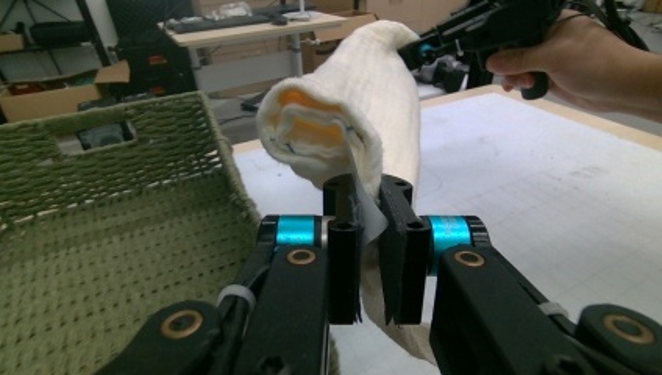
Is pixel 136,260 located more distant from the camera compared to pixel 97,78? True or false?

False

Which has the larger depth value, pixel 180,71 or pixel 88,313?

pixel 180,71

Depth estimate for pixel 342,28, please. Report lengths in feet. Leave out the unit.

7.7

